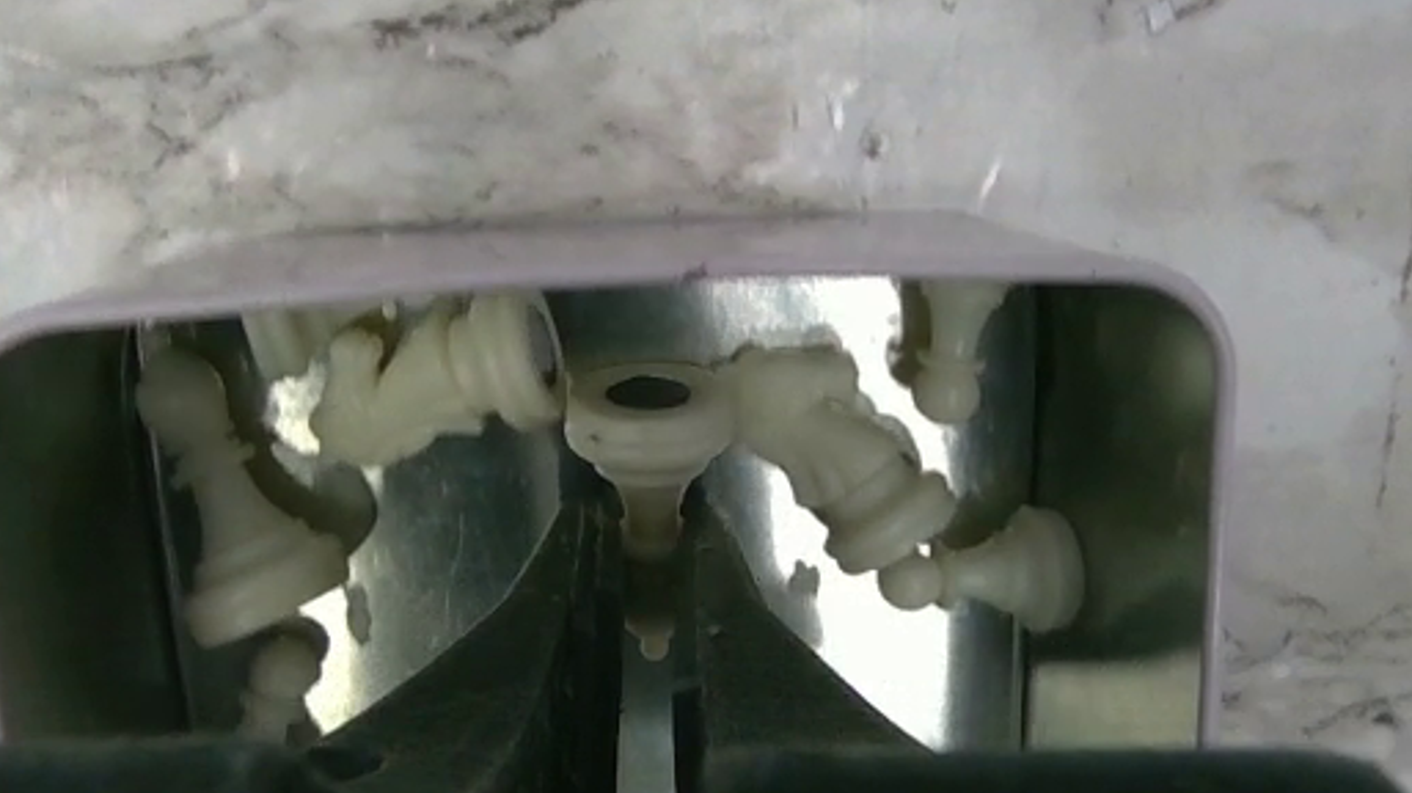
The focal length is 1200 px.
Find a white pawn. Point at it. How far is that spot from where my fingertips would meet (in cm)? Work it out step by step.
Where the fingertips would meet: at (654, 531), depth ≈ 14.9 cm
White pawn: at (273, 563), depth ≈ 13.7 cm
Forward = object depth − fingertip depth = 13.7 − 14.9 = -1.2 cm
Right of the fingertips ≈ -4.3 cm
Down from the fingertips ≈ 0.2 cm
Total distance = √(forward² + right² + down²) = √((-1.2)² + (-4.3)² + 0.2²) = 4.5 cm
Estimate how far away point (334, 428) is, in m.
0.140
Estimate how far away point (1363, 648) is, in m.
0.175
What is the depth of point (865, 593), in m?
0.162
